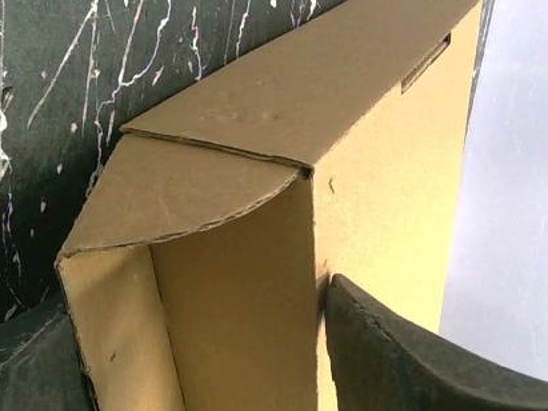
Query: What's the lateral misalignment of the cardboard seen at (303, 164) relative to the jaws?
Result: right 2.0 cm
